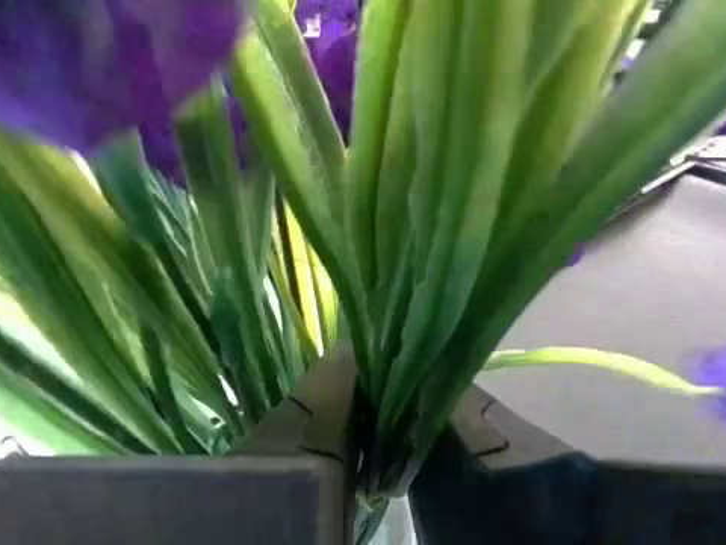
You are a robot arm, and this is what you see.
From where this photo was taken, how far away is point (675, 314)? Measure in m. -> Roughly 0.428 m from the viewpoint.
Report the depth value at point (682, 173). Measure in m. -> Maybe 0.639 m.
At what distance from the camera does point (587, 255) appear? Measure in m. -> I'd say 0.508 m.
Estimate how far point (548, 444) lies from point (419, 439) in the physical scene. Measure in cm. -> Somewhere around 2.1 cm.
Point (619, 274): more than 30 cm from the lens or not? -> yes
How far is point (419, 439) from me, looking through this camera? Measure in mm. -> Depth: 77 mm.
